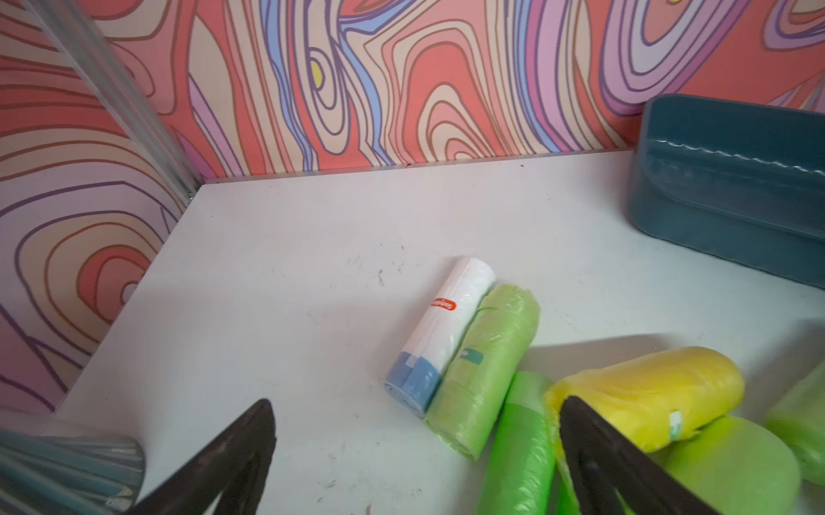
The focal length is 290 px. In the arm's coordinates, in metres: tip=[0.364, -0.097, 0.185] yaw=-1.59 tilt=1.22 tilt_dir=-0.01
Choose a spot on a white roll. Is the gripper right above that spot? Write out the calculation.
White roll: at (445, 322)
Where the gripper would land: (420, 486)
Offset right in the picture ≈ 0.025 m
Offset up in the picture ≈ 0.105 m
Picture right, in the arm's axes = (cos(yaw), sin(yaw)) = (cos(-1.59), sin(-1.59)) = (-0.019, -1.000)
Picture up, in the arm's axes = (-sin(yaw), cos(yaw)) = (1.000, -0.019)
Move = offset right * picture right + offset up * picture up = 0.025 * (-0.019, -1.000) + 0.105 * (1.000, -0.019) = (0.105, -0.027) m
Goal = tip + move = (0.364, -0.097) + (0.105, -0.027) = (0.469, -0.124) m
Distance to move = sqrt(0.105^2 + (-0.027)^2) = 0.108 m
Lined up (within 0.02 m)? 0.108 >= 0.02, so no
